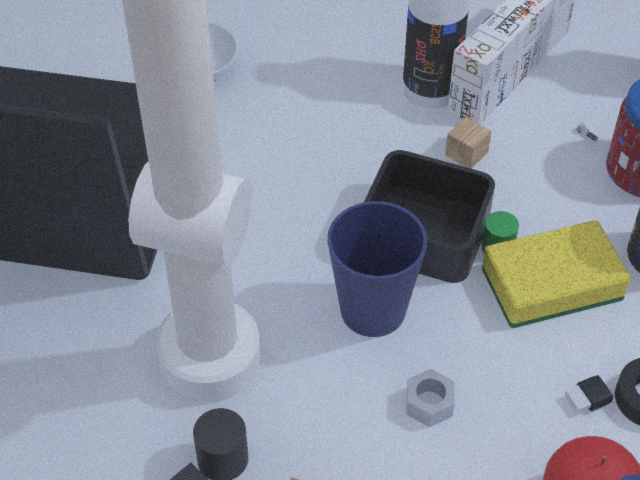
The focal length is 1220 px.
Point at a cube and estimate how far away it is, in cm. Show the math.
Pixel: (468, 143)
Opposite edges: (449, 132), (486, 153)
Apparent size = √((486 − 449)² + (153 − 132)²) = 43 px
Real size ≈ 4.3 cm
Depth = focal length × real size / apparent size = 1220 × 4.3 / 43 = 122.0 cm
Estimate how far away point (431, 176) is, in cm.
114.7
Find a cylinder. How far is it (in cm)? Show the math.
Pixel: (499, 228)
Opposite edges: (484, 230), (516, 235)
Apparent size = √((516 − 484)² + (235 − 230)²) = 32 px
Real size ≈ 2.9 cm
Depth = focal length × real size / apparent size = 1220 × 2.9 / 32 = 110.6 cm
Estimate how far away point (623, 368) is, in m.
1.024
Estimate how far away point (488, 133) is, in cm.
117.9
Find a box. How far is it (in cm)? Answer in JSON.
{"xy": [504, 53], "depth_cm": 118.4}
